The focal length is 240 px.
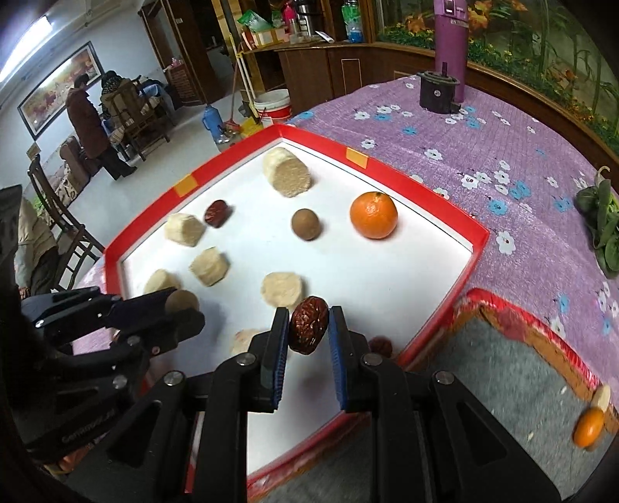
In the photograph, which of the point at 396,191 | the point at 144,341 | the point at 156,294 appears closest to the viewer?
the point at 144,341

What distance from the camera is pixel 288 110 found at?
1.530 meters

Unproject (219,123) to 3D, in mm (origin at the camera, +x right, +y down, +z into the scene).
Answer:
(-760, -1142, 1745)

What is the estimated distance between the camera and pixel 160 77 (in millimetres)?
2790

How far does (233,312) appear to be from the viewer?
0.160m

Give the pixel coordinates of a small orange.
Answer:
[588,428]

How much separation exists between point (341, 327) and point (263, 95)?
2.005m

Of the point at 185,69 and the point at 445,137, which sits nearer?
the point at 445,137

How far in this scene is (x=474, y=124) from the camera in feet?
0.847

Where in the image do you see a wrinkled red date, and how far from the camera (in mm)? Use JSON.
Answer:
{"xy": [308, 327], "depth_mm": 110}

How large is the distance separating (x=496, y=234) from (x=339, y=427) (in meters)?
0.195

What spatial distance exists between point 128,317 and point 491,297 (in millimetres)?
237

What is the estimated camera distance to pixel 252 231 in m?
0.197

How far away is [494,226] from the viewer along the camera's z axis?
0.165 meters

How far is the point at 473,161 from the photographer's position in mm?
213

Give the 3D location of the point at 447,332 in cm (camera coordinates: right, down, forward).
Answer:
(8.7, 4.8, 12.3)

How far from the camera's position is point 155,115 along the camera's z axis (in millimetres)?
2100

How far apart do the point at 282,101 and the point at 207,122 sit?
28.13 inches

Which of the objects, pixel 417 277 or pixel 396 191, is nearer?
pixel 417 277
